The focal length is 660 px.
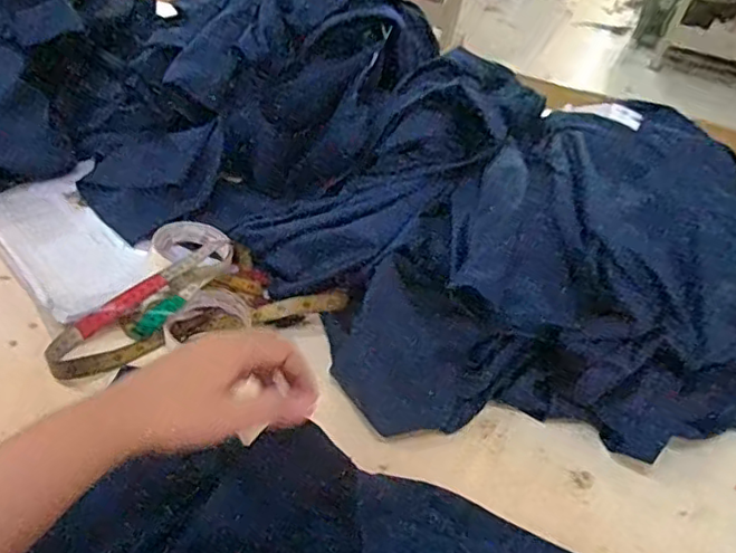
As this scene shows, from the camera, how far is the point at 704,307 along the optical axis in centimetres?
69.3

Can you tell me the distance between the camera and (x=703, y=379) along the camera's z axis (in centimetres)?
66.3

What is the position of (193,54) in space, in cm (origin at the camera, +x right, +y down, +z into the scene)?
(-22.6, -28.3, 85.0)

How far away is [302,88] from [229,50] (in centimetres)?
12.6

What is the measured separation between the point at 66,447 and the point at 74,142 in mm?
595

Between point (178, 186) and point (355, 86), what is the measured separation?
234 mm

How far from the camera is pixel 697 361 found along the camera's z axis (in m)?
0.67

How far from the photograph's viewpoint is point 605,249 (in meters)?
0.64

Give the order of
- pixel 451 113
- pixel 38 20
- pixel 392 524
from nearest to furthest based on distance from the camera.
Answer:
pixel 392 524 → pixel 451 113 → pixel 38 20

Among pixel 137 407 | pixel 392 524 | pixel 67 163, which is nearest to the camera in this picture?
pixel 137 407

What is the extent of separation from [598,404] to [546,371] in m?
0.05

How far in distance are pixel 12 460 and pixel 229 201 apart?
0.48m

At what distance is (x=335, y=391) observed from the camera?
0.59 meters

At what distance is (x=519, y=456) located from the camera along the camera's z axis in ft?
1.91

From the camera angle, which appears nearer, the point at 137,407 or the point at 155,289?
the point at 137,407

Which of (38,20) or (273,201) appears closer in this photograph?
(273,201)

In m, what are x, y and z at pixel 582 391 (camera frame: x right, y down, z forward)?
(0.185, 0.103, 0.606)

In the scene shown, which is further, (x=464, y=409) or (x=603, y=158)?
(x=603, y=158)

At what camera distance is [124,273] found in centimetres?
65.8

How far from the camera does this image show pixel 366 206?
712mm

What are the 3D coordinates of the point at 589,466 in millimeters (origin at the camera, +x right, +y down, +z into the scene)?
(188, 166, 589)

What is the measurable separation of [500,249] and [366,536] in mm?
307

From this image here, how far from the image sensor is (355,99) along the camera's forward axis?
77.4cm
